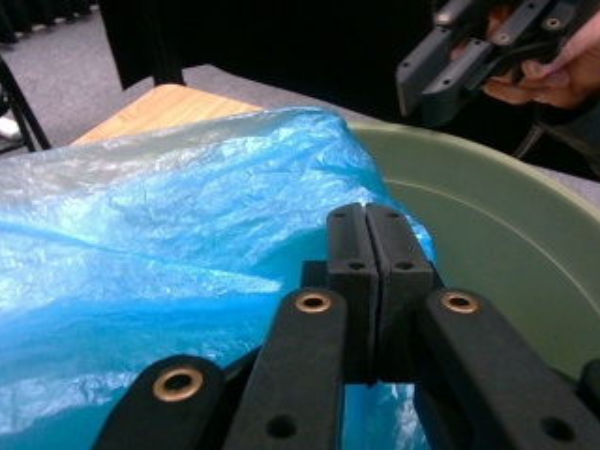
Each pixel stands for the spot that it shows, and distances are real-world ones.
distance from the spot at column 205, row 240 to the spot at column 591, row 38 is roughly 9.0 inches
Looking at the spot at column 195, row 104 and the spot at column 591, row 38, the camera sits closer to the spot at column 591, row 38.
Along the camera's viewing axis, the spot at column 411, row 308 is 3.1 inches out.
The distance of the spot at column 195, row 104 from the spot at column 411, row 308 is about 22.5 inches.
